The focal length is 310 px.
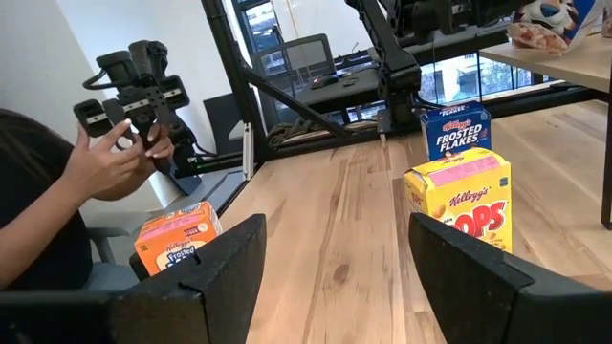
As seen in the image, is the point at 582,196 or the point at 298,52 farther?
the point at 298,52

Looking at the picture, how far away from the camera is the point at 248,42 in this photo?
11.897 feet

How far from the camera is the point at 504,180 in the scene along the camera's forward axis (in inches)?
9.55

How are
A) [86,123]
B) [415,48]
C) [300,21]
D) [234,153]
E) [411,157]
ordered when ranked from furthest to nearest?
[300,21] > [415,48] > [234,153] > [411,157] > [86,123]

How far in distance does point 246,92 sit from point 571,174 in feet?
2.097

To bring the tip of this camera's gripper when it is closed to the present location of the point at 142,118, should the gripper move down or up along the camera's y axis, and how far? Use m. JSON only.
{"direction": "up", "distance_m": 0.101}

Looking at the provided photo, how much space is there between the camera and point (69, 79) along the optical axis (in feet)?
7.575

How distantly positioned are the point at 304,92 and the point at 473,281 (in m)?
1.297

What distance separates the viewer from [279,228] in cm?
48.4

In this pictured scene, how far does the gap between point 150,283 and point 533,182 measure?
482 millimetres

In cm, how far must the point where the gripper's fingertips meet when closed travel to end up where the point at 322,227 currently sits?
35.1

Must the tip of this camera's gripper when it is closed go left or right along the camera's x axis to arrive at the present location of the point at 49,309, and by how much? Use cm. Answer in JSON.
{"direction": "left", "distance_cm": 4.1}

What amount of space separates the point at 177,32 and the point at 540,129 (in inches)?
139.26

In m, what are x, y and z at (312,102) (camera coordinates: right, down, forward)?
(0.001, -0.251, 1.112)

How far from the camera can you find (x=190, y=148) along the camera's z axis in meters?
0.874

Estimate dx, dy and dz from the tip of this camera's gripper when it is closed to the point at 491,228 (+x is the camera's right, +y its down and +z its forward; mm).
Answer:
(139, 28, 148)

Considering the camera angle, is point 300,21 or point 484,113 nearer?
point 484,113

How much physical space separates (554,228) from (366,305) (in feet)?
0.714

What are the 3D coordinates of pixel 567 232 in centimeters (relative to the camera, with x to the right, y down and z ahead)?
(26.5, 6.2, 31.9)

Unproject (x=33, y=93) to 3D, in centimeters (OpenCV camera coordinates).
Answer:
(-212.8, -61.0, 235.1)

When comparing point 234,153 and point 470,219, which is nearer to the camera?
point 470,219

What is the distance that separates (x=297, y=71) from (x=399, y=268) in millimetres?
1716

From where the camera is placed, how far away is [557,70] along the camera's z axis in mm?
344

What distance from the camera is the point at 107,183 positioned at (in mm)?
484

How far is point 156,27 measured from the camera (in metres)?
3.026

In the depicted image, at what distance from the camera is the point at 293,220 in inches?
19.59

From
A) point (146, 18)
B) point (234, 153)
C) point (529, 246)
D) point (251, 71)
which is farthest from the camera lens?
point (146, 18)
